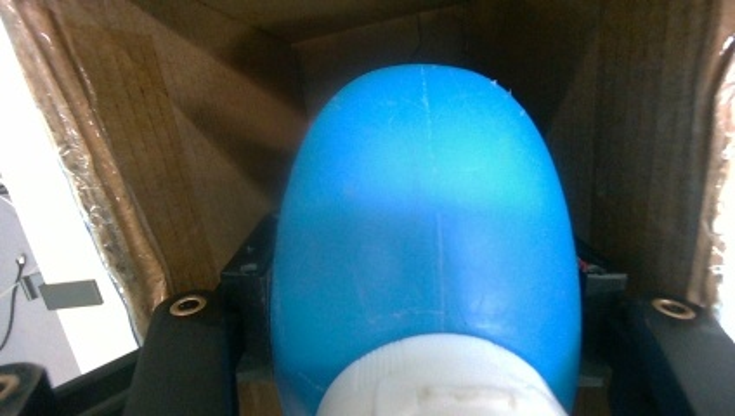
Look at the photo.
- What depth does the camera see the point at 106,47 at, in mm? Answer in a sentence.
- The camera is separated from the point at 106,47 by 68 mm.
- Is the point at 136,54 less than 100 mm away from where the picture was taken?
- yes
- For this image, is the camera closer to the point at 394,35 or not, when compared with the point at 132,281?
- no
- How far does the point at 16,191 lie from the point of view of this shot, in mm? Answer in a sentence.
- The depth of the point at 16,191 is 262 mm.
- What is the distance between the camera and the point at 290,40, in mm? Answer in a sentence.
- The range from the camera to the point at 290,40 is 191 mm.
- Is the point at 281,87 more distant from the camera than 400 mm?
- no
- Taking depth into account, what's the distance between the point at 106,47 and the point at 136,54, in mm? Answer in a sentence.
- Between the point at 106,47 and the point at 136,54, the distance is 8 mm.
